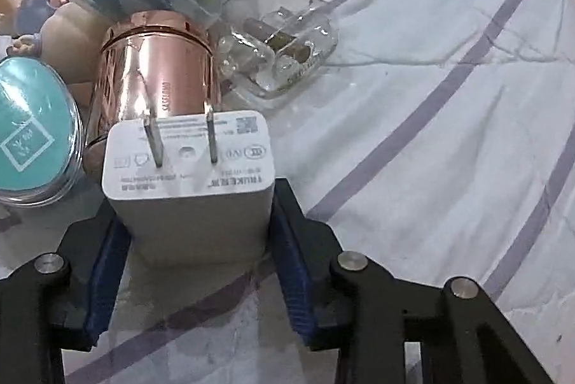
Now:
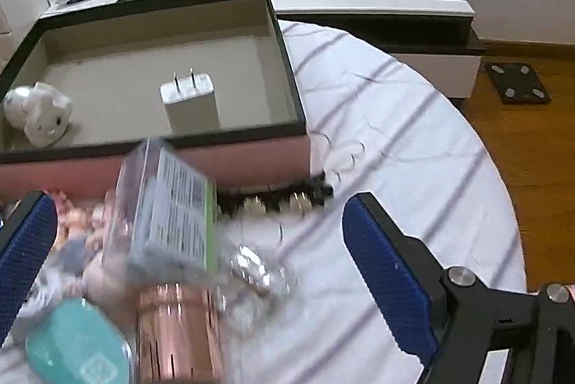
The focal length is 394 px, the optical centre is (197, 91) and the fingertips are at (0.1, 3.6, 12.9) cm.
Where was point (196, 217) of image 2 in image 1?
out of view
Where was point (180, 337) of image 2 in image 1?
[160, 69]
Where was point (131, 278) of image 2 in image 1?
[99, 15]
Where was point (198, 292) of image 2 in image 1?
[193, 25]
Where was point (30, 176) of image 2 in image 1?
out of view
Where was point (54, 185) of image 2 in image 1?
out of view
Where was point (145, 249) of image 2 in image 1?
out of view
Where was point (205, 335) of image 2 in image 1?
[199, 74]
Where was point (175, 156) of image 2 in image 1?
out of view
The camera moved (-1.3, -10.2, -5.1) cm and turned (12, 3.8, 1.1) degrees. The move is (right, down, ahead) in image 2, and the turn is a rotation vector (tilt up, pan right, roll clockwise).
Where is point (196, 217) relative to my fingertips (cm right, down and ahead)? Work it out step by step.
In image 1: out of view, so can't triangulate
Depth ≈ 22.5 cm
Right of the camera ≈ -0.1 cm
Down from the camera ≈ 7.5 cm
Offset = (right, down, depth) - fingertips = (-0.1, 7.5, 22.5) - (0.1, 3.6, 12.9) = (-0.2, 3.9, 9.6) cm
Would closing now pinch that exact spot? no
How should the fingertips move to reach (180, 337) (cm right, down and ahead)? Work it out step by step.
In image 1: (160, 69)
Lens distortion: too large to triangulate
Depth ≈ 16.6 cm
Right of the camera ≈ -0.8 cm
Down from the camera ≈ 12.1 cm
Offset = (right, down, depth) - fingertips = (-0.8, 12.1, 16.6) - (0.1, 3.6, 12.9) = (-0.9, 8.5, 3.7) cm
Would closing now pinch that exact spot? no
